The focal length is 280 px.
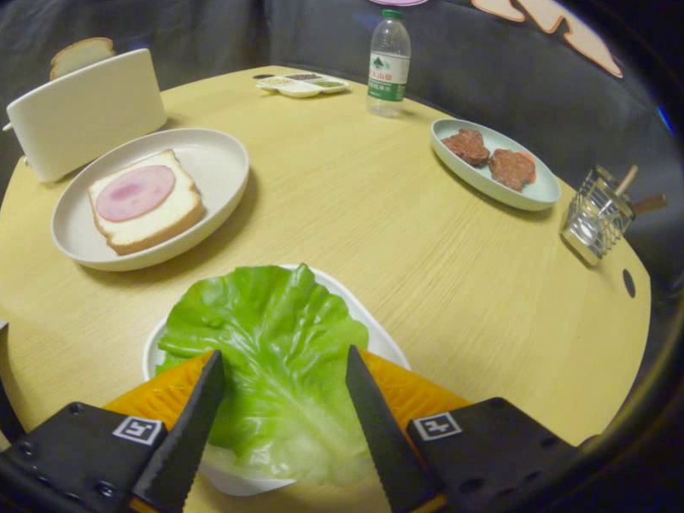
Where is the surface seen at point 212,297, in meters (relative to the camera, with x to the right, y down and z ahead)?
(-0.076, 0.028, 0.151)

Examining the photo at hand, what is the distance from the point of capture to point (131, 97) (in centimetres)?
23.1

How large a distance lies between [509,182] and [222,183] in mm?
331

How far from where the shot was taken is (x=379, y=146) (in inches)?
13.21

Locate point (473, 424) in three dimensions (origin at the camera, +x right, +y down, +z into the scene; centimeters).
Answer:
(4.7, 6.2, 6.8)

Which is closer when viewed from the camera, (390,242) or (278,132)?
(390,242)

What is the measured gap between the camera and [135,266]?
161mm

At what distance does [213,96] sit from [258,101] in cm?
11.4

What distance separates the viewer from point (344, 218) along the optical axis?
0.797 ft

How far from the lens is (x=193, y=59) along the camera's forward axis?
0.585 m

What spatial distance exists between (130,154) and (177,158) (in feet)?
0.216

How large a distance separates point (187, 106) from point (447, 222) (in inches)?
19.29

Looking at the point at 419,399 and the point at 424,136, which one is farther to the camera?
the point at 424,136

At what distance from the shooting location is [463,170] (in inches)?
11.22

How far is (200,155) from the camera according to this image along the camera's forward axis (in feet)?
0.856

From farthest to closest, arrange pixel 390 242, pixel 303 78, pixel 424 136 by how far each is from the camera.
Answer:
1. pixel 303 78
2. pixel 424 136
3. pixel 390 242

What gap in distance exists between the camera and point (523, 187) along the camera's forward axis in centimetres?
31.2
